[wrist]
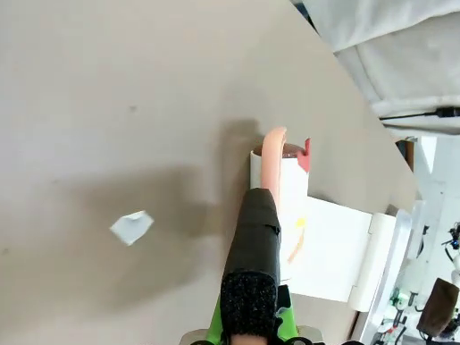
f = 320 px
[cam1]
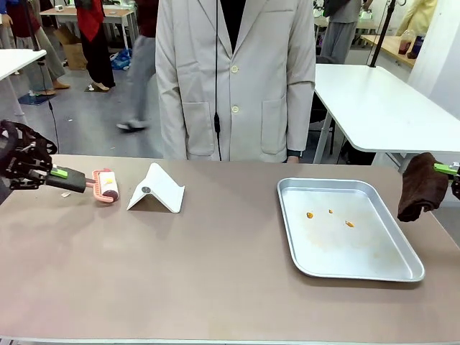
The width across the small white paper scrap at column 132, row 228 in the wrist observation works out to 0.022 meters.
